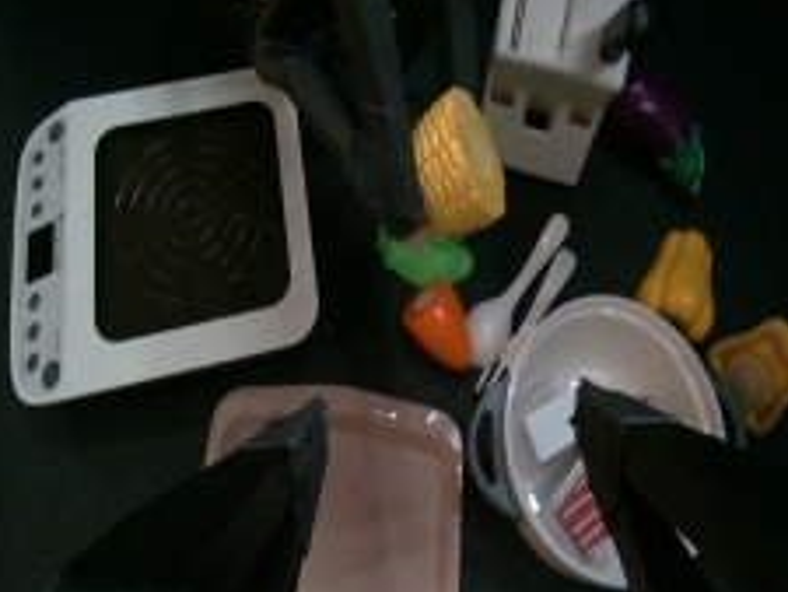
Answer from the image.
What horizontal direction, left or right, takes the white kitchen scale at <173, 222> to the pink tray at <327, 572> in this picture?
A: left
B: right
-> B
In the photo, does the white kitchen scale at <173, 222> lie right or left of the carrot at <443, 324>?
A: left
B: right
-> A
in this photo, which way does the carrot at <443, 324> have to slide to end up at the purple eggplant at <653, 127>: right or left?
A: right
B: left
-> A
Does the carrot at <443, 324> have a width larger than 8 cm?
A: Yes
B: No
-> B
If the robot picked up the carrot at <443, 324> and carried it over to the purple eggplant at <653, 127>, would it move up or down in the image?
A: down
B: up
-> B
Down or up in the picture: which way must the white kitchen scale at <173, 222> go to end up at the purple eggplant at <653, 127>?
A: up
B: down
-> A
